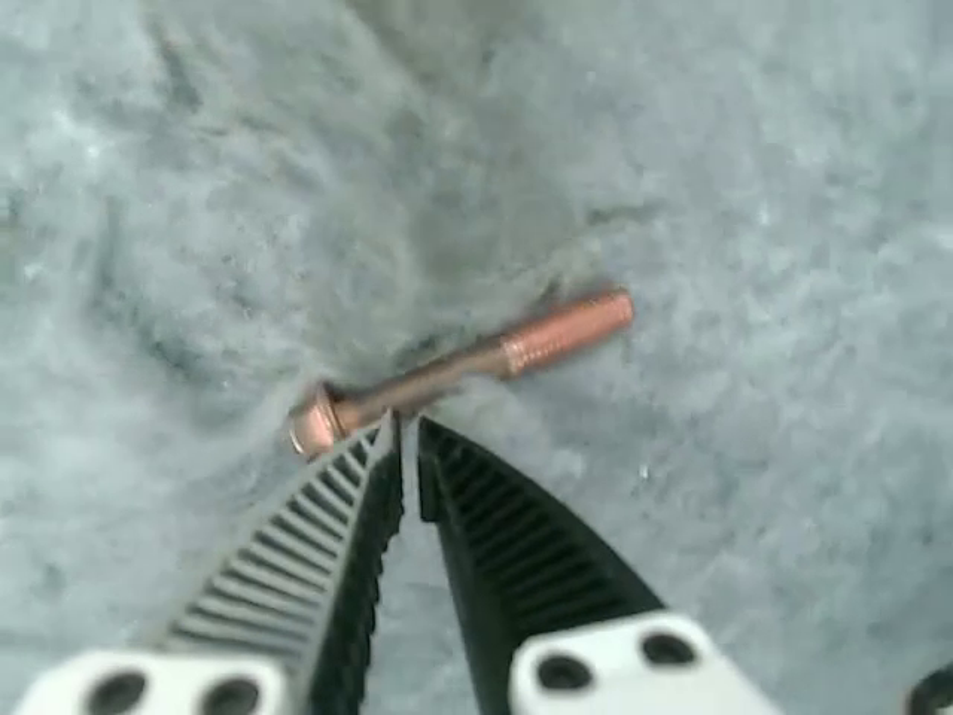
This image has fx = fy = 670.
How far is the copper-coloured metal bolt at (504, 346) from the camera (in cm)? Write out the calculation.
Actual size: about 7.9 cm
Endpoints: (289, 431), (630, 297)
Size in pixels = sqrt((630 - 289)^2 + (431 - 297)^2) = 366 px
Depth = focal length * actual size / size in pixels = 670 * 7.9 / 366 = 14.5 cm
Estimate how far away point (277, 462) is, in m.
0.15
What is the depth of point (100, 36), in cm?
13.9
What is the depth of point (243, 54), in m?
0.14
